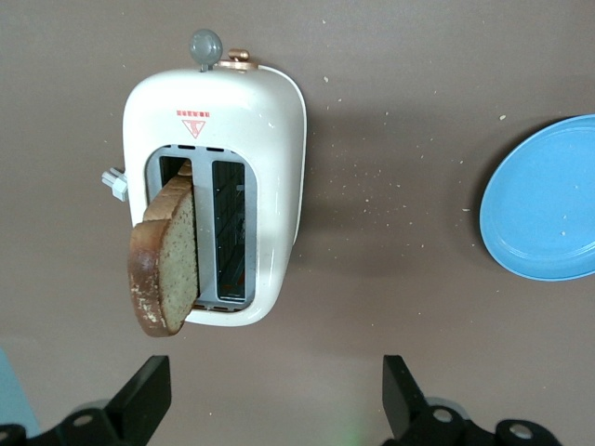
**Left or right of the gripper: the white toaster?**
left

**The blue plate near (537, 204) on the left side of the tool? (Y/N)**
N

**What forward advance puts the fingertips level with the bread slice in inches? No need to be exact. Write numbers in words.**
three inches

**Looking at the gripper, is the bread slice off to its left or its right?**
left

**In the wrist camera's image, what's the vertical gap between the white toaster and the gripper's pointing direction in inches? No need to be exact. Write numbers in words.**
up: five inches

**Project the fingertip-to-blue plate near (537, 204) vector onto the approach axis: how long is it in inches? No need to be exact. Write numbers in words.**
ten inches

